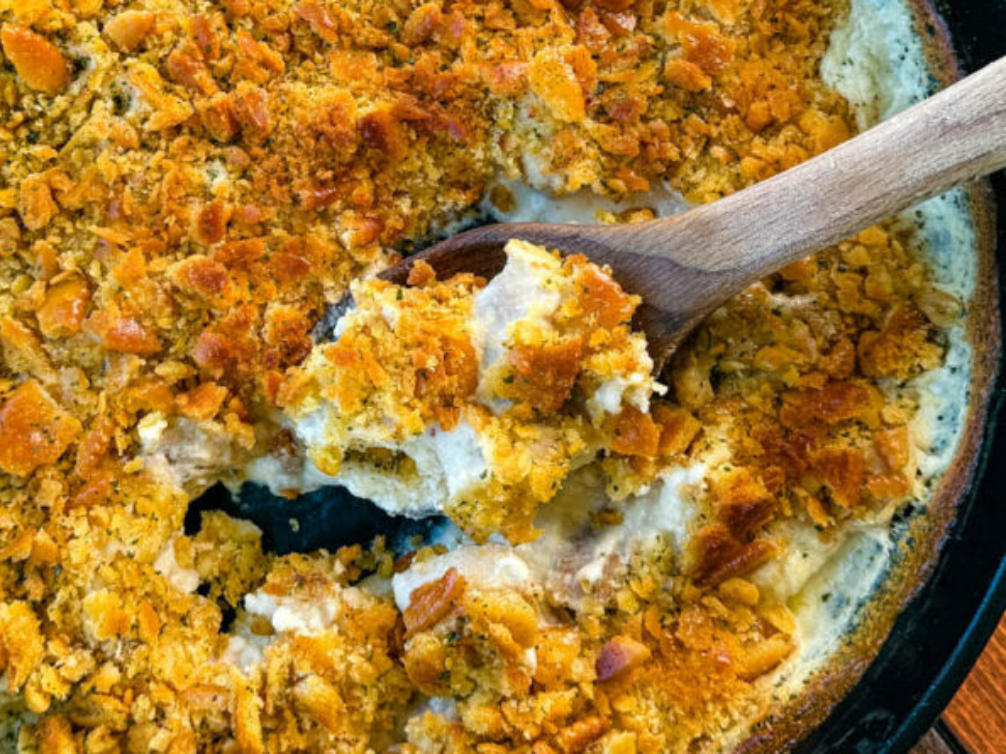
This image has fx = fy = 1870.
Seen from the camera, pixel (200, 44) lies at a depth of 416 millimeters.
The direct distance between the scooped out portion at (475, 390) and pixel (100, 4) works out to 120 millimeters.
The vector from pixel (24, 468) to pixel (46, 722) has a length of 53 millimeters.
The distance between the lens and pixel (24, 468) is 401 millimeters.
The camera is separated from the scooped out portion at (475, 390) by 394 millimeters.
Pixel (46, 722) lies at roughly 396 millimeters from the camera.
